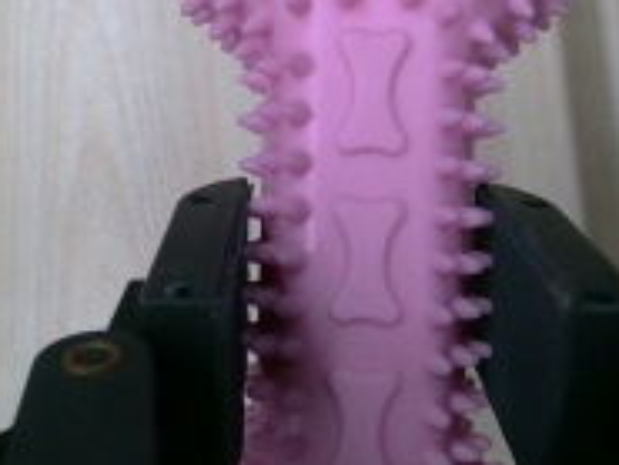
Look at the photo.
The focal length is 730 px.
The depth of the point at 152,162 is 201 millimetres.
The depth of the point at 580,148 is 193 millimetres.
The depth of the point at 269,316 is 80 millimetres.
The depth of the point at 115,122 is 202 millimetres.
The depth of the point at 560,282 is 72 millimetres.
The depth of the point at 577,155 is 193 millimetres.
